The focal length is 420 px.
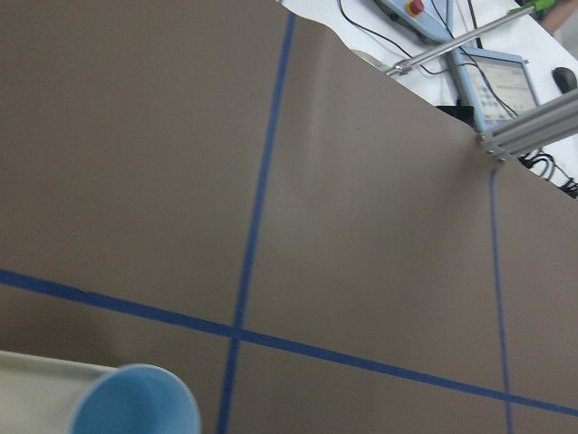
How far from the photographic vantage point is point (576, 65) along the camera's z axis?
133.2cm

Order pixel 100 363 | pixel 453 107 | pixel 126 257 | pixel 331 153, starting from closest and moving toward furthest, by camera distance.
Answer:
pixel 100 363 → pixel 126 257 → pixel 331 153 → pixel 453 107

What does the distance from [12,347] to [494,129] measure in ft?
2.247

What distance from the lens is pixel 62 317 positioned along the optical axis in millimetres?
315

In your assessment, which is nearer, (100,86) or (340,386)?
(100,86)

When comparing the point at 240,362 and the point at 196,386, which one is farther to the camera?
the point at 240,362

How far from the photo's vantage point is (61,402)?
295 millimetres

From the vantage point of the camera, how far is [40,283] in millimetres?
313

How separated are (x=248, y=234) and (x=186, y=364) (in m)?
0.134

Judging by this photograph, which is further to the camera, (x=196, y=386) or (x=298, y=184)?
(x=298, y=184)

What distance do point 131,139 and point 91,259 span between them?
0.115 meters

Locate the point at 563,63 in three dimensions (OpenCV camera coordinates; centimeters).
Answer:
(84.0, -46.8, 128.1)

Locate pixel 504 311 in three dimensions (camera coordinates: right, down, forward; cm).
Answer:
(31.1, 13.7, 60.8)

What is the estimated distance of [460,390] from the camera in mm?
519

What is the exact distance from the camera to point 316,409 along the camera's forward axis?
1.335 feet

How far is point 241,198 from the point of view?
0.426m

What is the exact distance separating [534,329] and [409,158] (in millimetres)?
330

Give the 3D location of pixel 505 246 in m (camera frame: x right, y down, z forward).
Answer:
(0.338, 0.047, 0.655)

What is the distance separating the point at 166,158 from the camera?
1.293 feet

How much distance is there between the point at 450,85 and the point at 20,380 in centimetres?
88.6

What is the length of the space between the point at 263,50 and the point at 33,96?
0.827ft

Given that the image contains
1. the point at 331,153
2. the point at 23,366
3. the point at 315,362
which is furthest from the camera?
the point at 331,153

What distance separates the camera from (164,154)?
39.4cm
